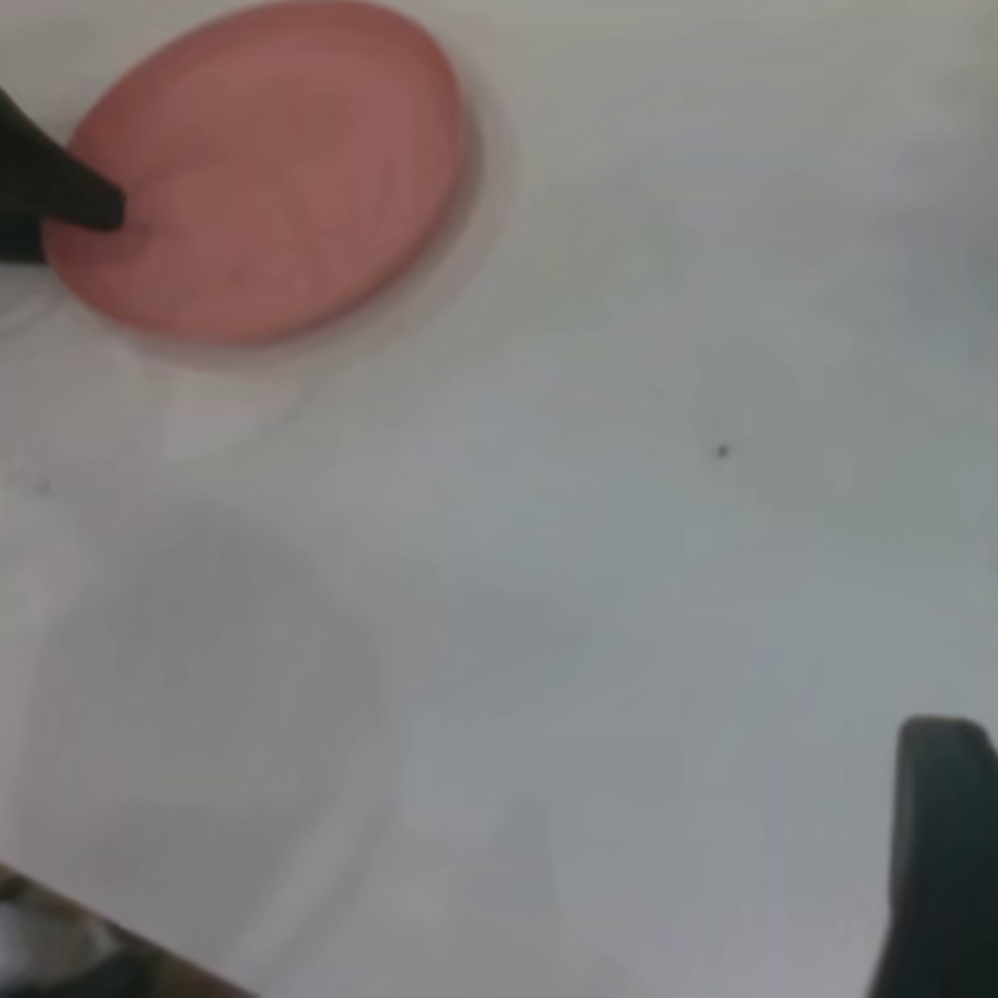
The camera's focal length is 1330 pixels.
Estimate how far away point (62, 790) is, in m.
0.49
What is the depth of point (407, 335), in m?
0.57
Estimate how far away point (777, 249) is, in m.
0.55
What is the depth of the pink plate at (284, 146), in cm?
59.4
